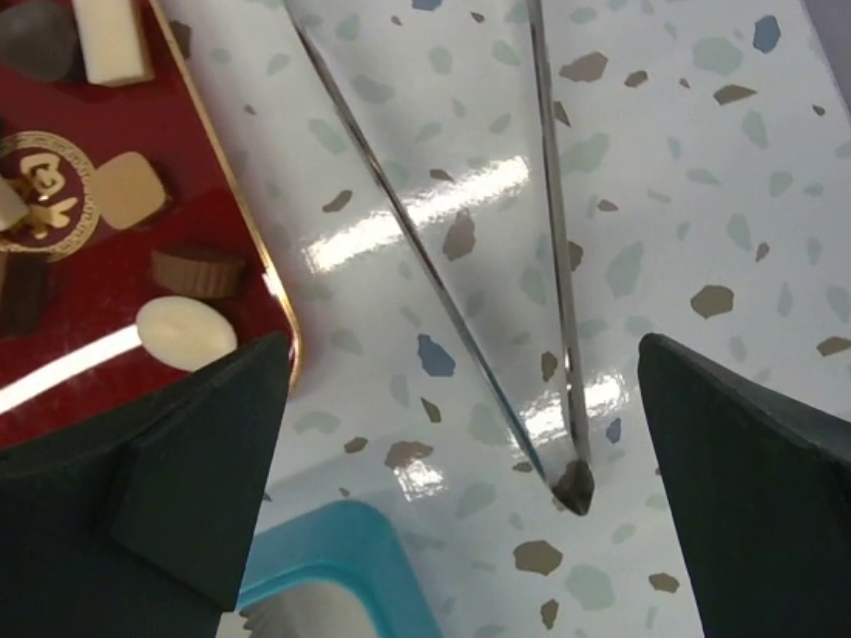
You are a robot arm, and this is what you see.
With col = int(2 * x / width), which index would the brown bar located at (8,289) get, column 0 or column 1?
Column 0.

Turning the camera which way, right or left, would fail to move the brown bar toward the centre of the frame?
Right.

